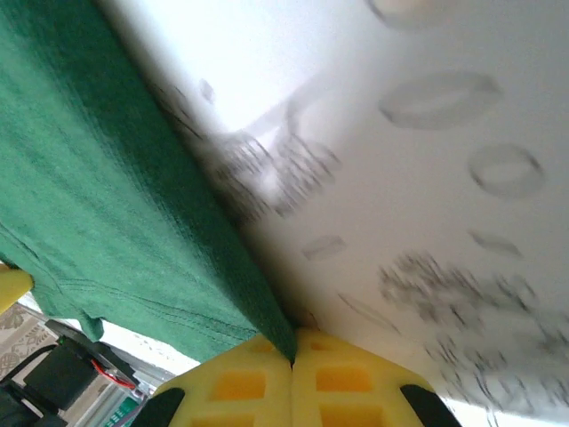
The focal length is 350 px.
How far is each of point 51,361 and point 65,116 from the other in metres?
0.454

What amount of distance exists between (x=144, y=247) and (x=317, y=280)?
0.175 feet

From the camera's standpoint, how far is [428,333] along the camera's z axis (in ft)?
0.214

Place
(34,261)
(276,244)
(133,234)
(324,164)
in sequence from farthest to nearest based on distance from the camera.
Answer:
(34,261)
(133,234)
(276,244)
(324,164)

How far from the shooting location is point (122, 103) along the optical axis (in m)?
0.058

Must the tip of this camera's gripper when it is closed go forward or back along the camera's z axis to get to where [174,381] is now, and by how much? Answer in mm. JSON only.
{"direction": "back", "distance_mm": 28}

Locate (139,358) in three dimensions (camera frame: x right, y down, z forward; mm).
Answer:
(-127, 124, 295)

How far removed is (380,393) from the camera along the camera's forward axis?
6.1 cm

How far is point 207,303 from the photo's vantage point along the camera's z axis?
10.4 centimetres

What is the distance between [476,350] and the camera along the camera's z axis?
6.2 centimetres

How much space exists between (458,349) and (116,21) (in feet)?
0.263

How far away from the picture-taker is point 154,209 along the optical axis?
67 mm

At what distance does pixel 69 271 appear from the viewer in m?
0.176

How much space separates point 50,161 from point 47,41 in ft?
0.155

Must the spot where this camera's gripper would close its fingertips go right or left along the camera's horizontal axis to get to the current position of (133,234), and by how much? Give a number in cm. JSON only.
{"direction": "left", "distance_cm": 4.3}

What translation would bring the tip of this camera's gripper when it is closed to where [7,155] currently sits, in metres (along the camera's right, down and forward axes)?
(-0.087, -0.053, 0.012)

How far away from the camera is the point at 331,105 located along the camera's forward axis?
1.72 inches

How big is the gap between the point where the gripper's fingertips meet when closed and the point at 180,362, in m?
0.149

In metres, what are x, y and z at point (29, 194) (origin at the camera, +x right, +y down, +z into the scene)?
(-0.091, -0.007, 0.122)

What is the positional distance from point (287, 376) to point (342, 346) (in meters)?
0.018

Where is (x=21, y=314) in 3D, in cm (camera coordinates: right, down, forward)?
(-50.1, 19.1, 64.8)

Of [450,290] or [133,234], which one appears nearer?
[450,290]

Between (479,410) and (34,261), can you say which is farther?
(34,261)

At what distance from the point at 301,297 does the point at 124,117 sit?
52mm

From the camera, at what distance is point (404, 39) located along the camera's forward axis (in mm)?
34

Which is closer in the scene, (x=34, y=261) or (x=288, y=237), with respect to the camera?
(x=288, y=237)

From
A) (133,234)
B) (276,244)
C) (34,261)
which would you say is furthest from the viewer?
(34,261)
